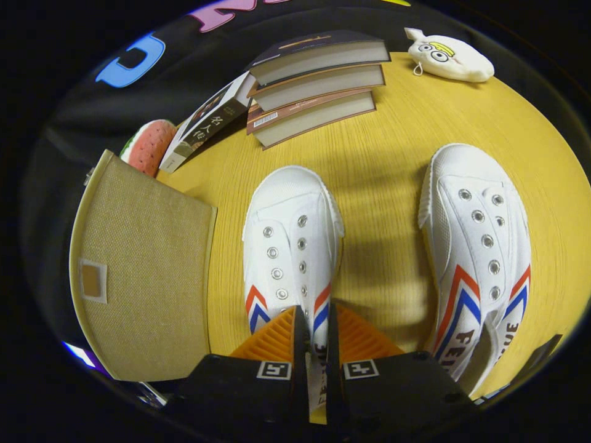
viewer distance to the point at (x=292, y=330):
104mm
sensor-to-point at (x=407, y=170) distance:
178mm
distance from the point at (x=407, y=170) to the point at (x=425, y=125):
89mm
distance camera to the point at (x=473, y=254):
82mm
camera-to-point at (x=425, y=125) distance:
184mm
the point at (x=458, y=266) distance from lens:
87mm
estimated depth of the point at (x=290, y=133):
253mm
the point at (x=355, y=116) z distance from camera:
232mm
